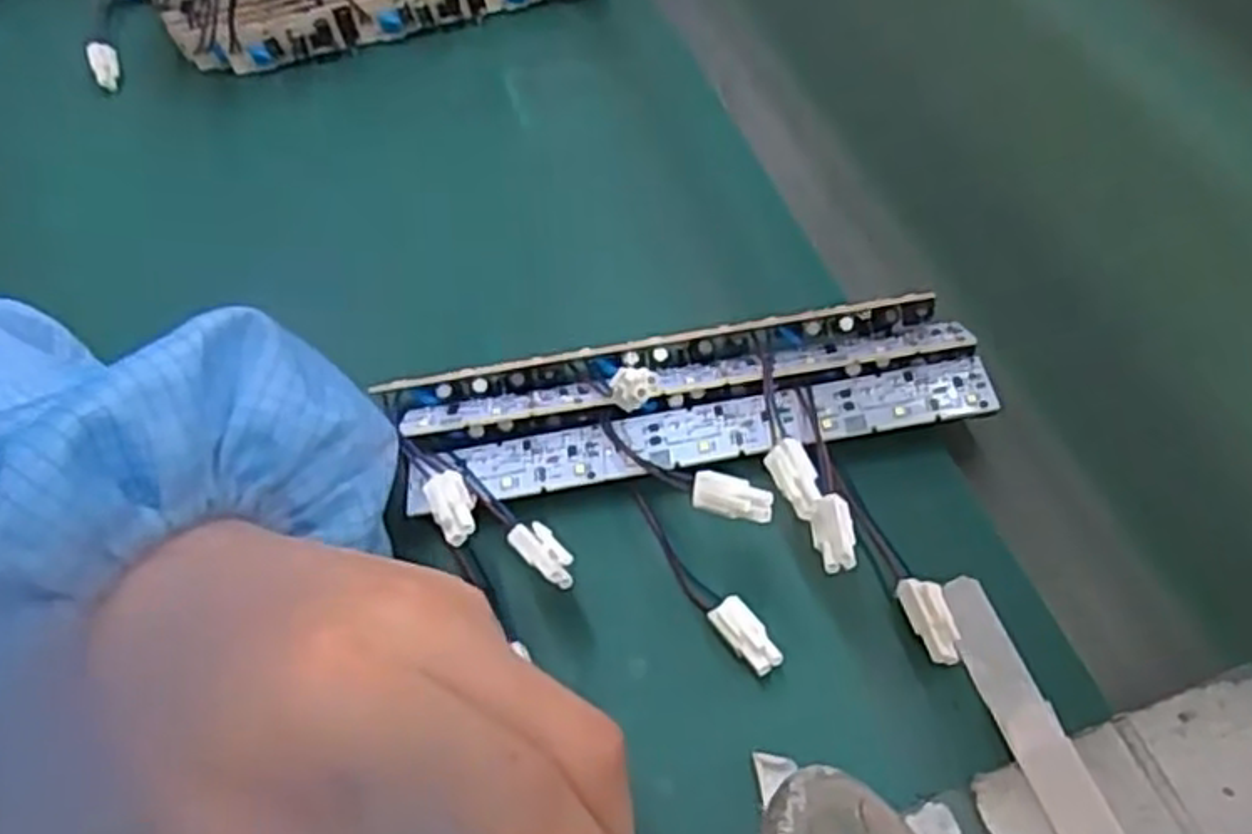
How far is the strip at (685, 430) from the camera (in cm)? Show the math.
Endpoints: (468, 474), (990, 385)
Physical span ≈ 17.2 cm
Span in the image = sqrt((990 - 468)^2 + (474 - 385)^2) = 530 px
Focal length ≈ 1040 px
Depth = focal length * physical span / span in the image = 1040 * 17.2 / 530 = 33.8 cm
